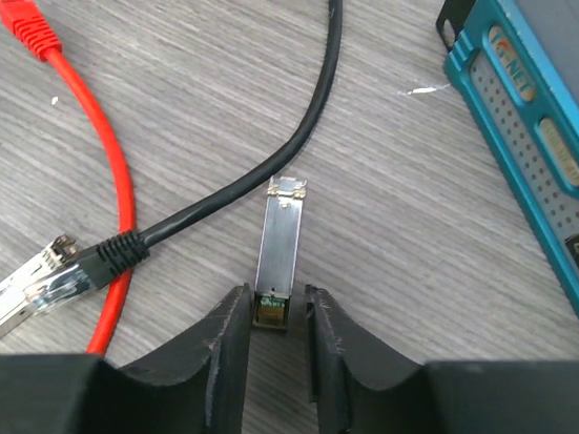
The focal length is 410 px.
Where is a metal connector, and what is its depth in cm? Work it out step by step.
Pixel: (5, 307)
Opposite edges: (0, 283), (27, 317)
Apparent span = sqrt((27 - 0)**2 + (317 - 283)**2) = 43 px
Actual span ~ 1.5 cm
Distance from the camera = focal length * actual span / apparent span = 410 * 1.5 / 43 = 14.3 cm
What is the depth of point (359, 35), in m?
0.18
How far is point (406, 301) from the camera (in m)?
0.15
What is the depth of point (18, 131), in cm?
17.3
